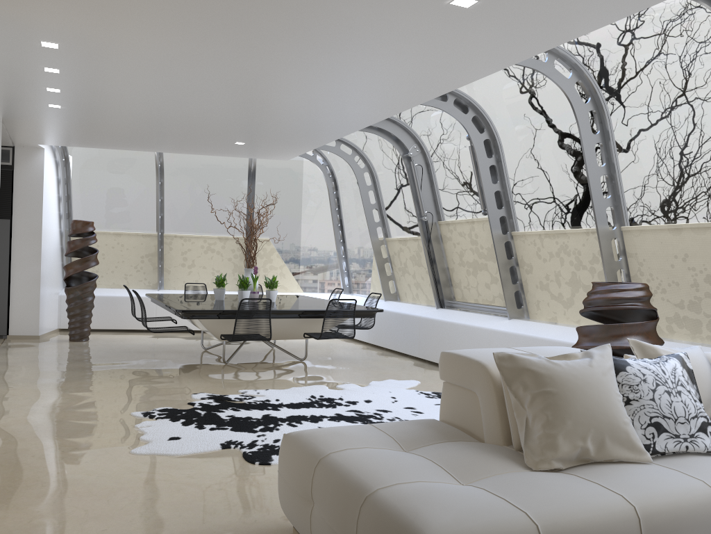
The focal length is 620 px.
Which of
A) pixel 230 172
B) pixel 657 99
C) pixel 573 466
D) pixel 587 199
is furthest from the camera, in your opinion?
pixel 230 172

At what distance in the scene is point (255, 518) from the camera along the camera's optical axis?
3.13 metres

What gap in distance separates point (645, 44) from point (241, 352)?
20.6 feet

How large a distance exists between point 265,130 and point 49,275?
478cm

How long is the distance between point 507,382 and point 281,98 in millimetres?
4122

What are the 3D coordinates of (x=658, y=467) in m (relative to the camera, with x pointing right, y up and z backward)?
(1.30, -0.86, -2.64)

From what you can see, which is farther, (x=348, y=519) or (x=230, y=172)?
(x=230, y=172)

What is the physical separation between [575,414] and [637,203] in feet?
11.5

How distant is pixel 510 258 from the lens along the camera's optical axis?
23.7ft

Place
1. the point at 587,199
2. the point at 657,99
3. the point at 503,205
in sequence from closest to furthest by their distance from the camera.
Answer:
the point at 657,99
the point at 587,199
the point at 503,205

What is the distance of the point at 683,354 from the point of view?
3156 mm

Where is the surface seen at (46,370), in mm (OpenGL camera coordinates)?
(-3444, -1158, -6871)

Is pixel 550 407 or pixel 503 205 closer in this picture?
pixel 550 407

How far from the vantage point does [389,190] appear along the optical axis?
31.2 ft

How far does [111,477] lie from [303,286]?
8.07 m

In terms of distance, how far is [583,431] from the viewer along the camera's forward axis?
8.59 ft

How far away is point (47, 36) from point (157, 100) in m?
1.76

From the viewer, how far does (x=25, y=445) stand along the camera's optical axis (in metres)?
4.19

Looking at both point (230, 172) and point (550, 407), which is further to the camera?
point (230, 172)

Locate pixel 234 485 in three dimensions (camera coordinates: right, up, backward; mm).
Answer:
(-703, -1268, -3574)

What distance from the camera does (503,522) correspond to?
2046mm

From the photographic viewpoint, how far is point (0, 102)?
259 inches

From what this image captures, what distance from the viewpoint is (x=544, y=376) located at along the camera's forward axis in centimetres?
274
